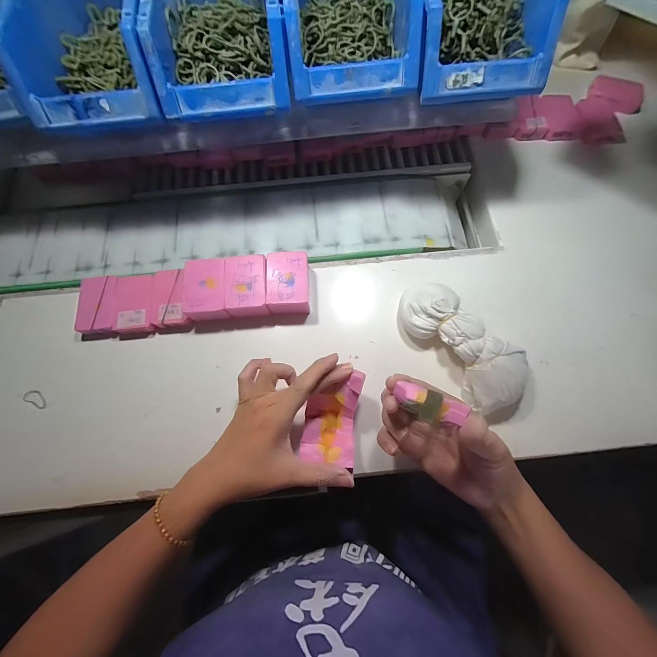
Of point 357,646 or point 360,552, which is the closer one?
point 357,646

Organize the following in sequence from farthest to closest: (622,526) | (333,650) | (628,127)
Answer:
(622,526) → (628,127) → (333,650)

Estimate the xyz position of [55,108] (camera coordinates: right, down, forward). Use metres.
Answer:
(-0.255, -0.205, 0.273)

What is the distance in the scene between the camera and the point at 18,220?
16.30 inches

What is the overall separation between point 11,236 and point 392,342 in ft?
1.773

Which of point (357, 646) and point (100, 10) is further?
point (100, 10)

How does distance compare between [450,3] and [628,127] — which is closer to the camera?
[450,3]

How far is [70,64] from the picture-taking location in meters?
0.301

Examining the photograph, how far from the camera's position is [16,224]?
0.408 m

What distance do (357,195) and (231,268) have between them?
0.675 ft

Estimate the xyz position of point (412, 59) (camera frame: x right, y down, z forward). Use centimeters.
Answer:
(8.0, -25.6, 27.8)

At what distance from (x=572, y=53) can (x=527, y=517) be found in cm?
70.7

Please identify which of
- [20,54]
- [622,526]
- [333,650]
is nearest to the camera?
[333,650]

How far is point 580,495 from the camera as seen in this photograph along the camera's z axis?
0.929m

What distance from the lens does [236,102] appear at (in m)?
0.282

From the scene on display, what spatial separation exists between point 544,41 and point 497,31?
4.4 centimetres

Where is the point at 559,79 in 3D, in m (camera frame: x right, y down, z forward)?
(0.384, -0.414, 0.486)

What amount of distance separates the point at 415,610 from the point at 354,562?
8.3 centimetres

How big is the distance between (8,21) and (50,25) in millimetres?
59

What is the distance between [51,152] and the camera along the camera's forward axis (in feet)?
1.019

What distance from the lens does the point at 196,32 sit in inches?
11.26

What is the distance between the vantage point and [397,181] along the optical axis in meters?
0.417

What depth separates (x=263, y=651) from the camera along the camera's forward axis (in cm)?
20.6
